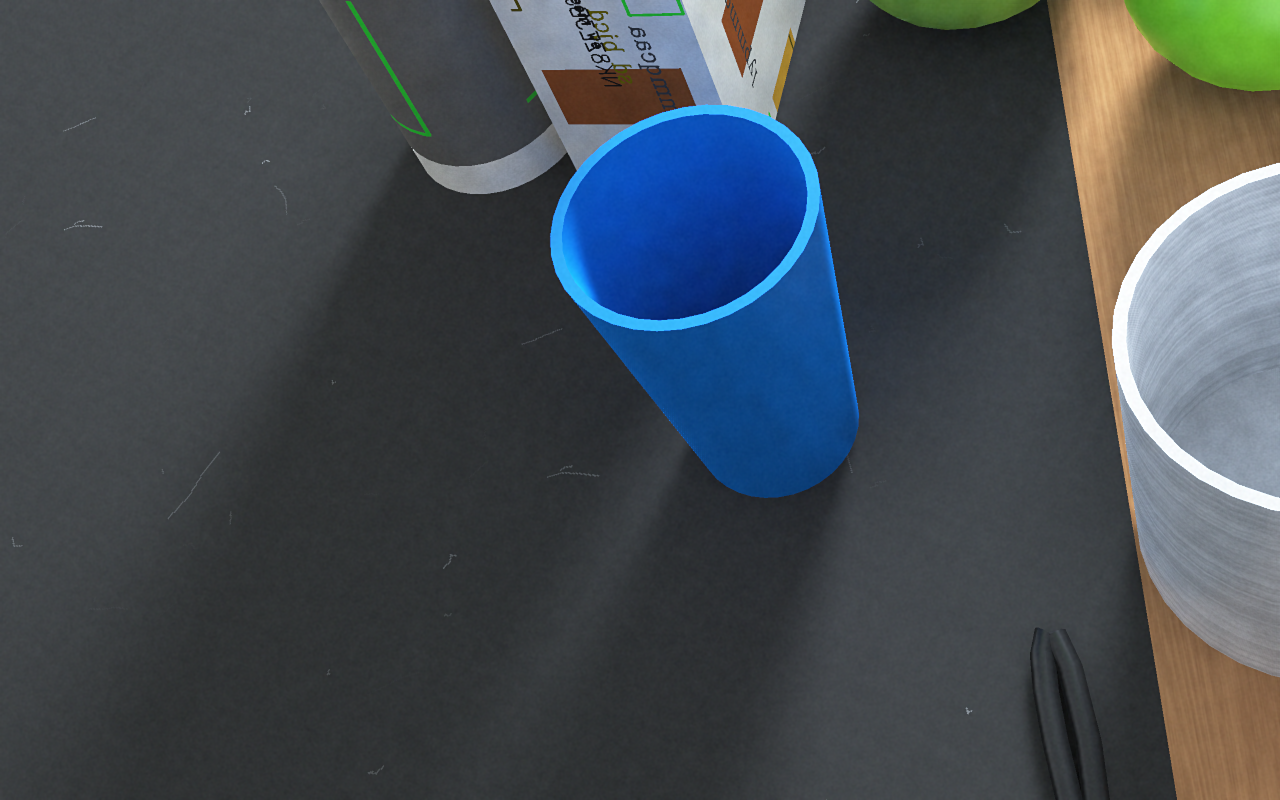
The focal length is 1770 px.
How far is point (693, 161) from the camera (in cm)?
45.4
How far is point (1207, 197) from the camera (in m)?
0.402
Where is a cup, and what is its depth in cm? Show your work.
Location: (697, 251)
Endpoints: (594, 325), (836, 284)
Size in the image = √((836 - 594)² + (325 - 284)²) = 245 px
Physical size ≈ 6.2 cm
Distance = focal length × physical size / size in the image = 1770 × 6.2 / 245 = 44.8 cm
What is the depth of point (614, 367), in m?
0.535
